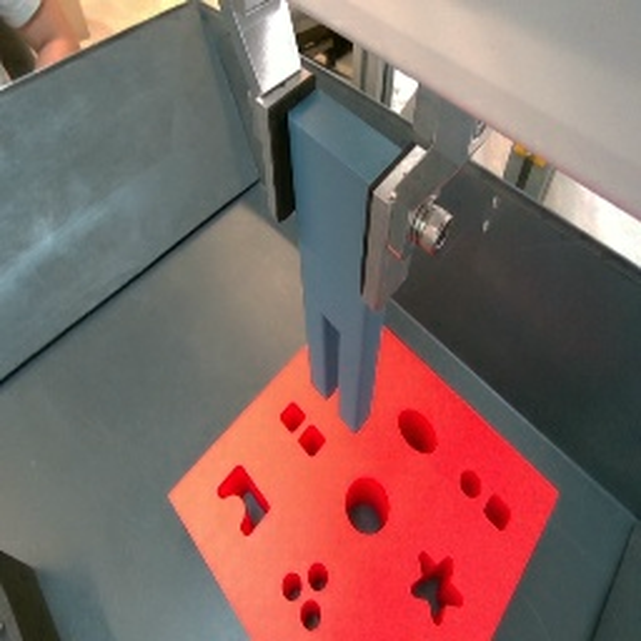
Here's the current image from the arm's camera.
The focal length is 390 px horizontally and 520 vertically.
[INFO] the point at (582, 68) depth estimate: 6.1 centimeters
[INFO] the bar at (339, 301) depth estimate: 15.7 centimeters
[INFO] the board at (306, 482) depth estimate: 32.2 centimeters
[INFO] the point at (311, 224) depth estimate: 14.5 centimeters
